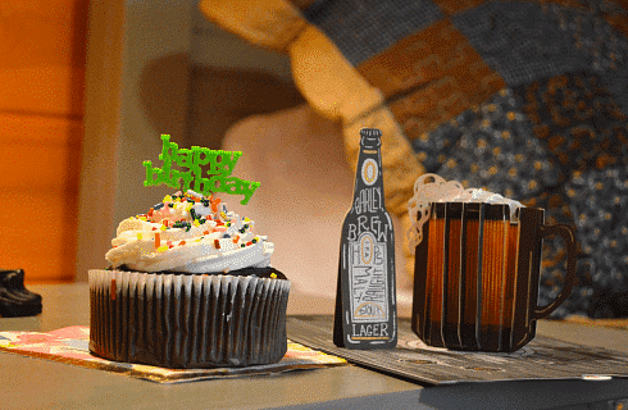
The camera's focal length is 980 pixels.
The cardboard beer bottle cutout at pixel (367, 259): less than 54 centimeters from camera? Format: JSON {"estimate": true}
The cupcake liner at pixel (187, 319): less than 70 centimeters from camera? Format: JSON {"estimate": true}
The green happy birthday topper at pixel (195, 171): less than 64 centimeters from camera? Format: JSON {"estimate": true}
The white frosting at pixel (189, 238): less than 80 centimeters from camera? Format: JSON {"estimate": true}
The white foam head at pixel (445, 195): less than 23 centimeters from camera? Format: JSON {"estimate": false}
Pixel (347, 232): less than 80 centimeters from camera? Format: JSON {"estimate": true}
